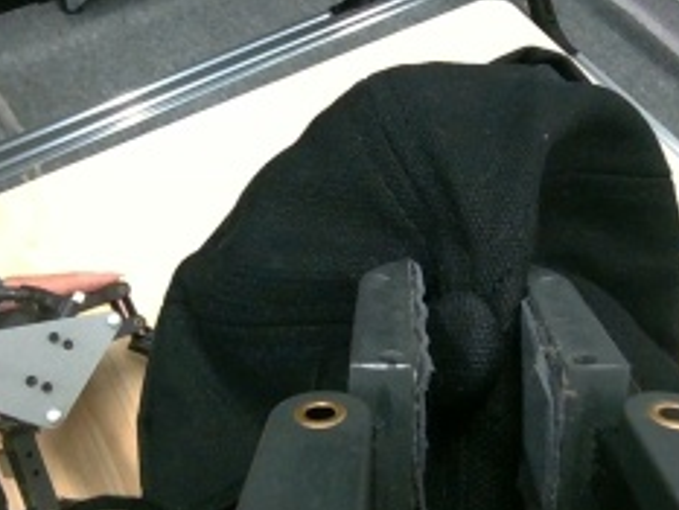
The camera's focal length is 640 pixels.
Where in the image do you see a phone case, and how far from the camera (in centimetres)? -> Not visible
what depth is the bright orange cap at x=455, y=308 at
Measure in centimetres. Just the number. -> Not visible
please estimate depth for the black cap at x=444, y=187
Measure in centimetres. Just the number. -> 12.0
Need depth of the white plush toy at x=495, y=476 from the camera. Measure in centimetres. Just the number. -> Not in this picture
